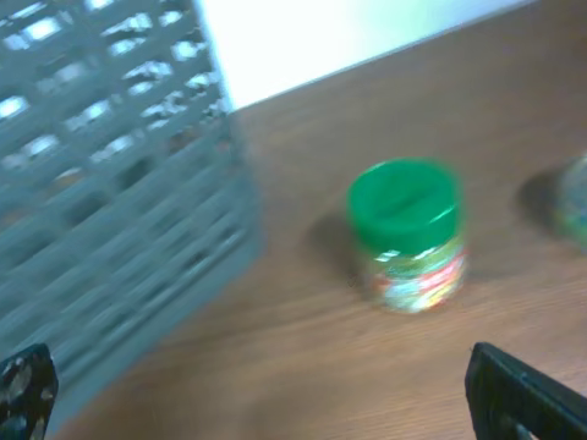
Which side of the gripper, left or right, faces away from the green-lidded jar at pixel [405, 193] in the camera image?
Left.
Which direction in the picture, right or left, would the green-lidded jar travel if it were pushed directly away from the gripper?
Right.
